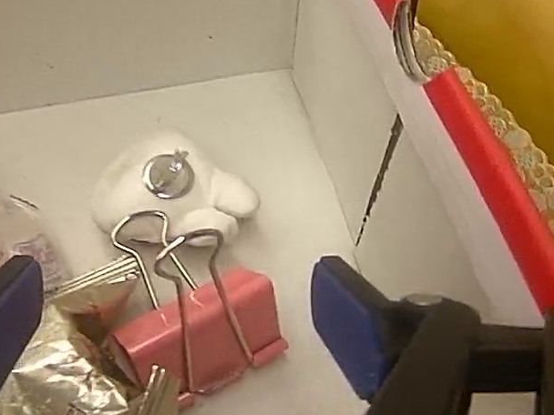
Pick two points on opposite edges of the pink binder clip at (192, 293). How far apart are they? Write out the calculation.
Actual span: about 4.7 cm
Endpoints: (112, 334), (245, 267)
Apparent span = sqrt((245 - 112)^2 + (334 - 267)^2) = 149 px
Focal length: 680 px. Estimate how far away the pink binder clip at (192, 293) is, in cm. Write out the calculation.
Depth = focal length * actual span / apparent span = 680 * 4.7 / 149 = 21.4 cm
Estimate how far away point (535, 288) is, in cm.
12.5
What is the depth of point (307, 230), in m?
0.253
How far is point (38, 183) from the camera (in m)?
0.273
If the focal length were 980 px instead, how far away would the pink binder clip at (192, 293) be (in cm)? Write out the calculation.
Depth = focal length * actual span / apparent span = 980 * 4.7 / 149 = 30.9 cm
